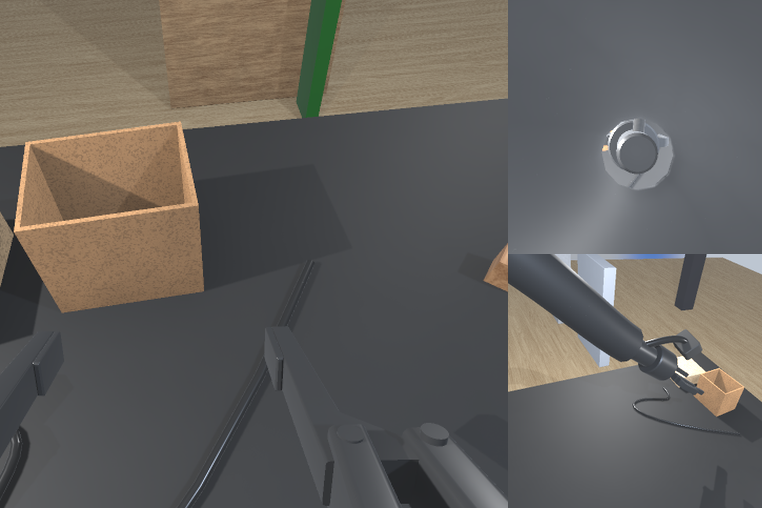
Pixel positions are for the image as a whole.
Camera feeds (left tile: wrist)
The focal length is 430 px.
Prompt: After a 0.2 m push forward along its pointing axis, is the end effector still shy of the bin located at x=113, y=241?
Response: Nope

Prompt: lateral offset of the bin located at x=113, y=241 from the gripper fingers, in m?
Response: 0.036 m to the left

